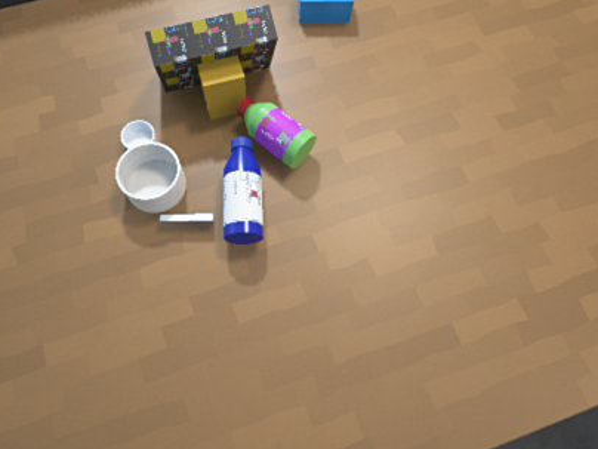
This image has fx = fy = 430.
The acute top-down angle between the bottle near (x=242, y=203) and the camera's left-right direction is 86 deg.
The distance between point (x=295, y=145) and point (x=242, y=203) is 108mm.
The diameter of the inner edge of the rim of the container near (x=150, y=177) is 78mm.
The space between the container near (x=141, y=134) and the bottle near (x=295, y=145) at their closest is 121mm.
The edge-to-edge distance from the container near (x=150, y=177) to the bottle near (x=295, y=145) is 106mm.
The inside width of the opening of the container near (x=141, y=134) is 44mm.
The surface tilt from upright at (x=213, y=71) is 90 deg.
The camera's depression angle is 70 deg.
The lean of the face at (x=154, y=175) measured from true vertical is 90 deg.
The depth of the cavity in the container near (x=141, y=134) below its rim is 19mm.
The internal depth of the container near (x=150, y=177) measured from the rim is 43mm.
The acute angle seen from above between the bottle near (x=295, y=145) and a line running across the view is 40 deg.
